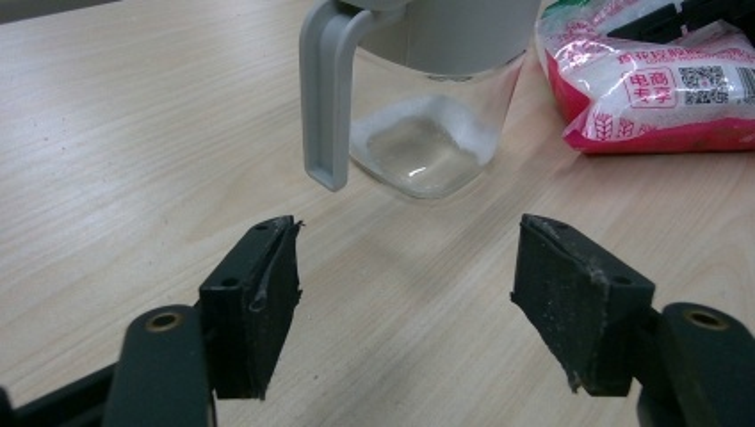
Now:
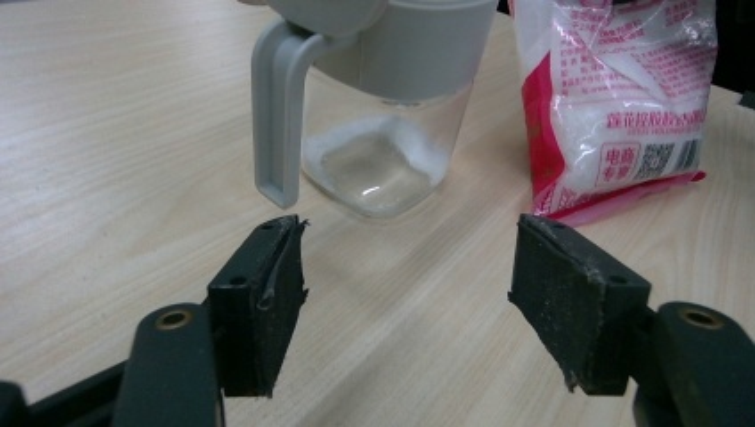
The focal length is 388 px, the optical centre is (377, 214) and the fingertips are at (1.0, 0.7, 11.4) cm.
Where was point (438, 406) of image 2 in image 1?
[498, 387]
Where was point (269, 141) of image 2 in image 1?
[318, 124]
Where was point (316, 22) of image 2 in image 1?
out of view
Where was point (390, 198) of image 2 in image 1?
[438, 178]
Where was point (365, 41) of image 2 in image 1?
[413, 15]
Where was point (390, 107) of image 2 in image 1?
[438, 83]
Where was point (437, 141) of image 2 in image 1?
[485, 119]
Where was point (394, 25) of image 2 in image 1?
out of view
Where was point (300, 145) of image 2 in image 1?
[348, 126]
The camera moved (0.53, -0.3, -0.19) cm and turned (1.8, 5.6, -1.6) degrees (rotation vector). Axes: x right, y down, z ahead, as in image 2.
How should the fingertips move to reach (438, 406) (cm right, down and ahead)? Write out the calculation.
Match in image 1: (498, 387)
Lens distortion: small
Without the rotation = (498, 387) rotated by (-1.8, -5.6, 1.6) degrees = (454, 400)
Disparity in x = 454 - 438 = 16 px
Pixels from centre = 454 - 377 = 77 px
Depth = (focal length · move right - pixels from centre · move ahead) / disparity = (388 · 0.53 - 77 · (-0.19)) / 16 = (205.64 - (-14.63)) / 16 = 220.27 / 16 = 13.8 cm
Right of the camera = (x - centre x) · depth / focal length = (438 - 377) · 13.8 / 388 = 2.2 cm
Down from the camera = (y - centre y) · depth / focal length = (406 - 214) · 13.8 / 388 = 6.8 cm
Offset = (right, down, depth) - fingertips = (2.2, 6.8, 13.8) - (1.0, 0.7, 11.4) = (1.2, 6.1, 2.4) cm
Between the fingers? no
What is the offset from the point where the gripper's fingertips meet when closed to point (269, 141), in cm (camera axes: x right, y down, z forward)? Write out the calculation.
Match in image 1: (318, 124)
Lens distortion: small
Without the rotation = (318, 124) rotated by (-1.8, -5.6, 1.6) degrees = (281, 133)
Disparity in x = 281 - 269 = 12 px
Pixels from centre = 281 - 377 = -96 px
Depth = (focal length · move right - pixels from centre · move ahead) / disparity = (388 · 0.53 - (-96) · (-0.19)) / 12 = (205.64 - 18.24) / 12 = 187.4 / 12 = 15.6 cm
Right of the camera = (x - centre x) · depth / focal length = (269 - 377) · 15.6 / 388 = -4.3 cm
Down from the camera = (y - centre y) · depth / focal length = (141 - 214) · 15.6 / 388 = -2.9 cm
Offset = (right, down, depth) - fingertips = (-4.3, -2.9, 15.6) - (1.0, 0.7, 11.4) = (-5.3, -3.6, 4.2) cm
Between the fingers? no
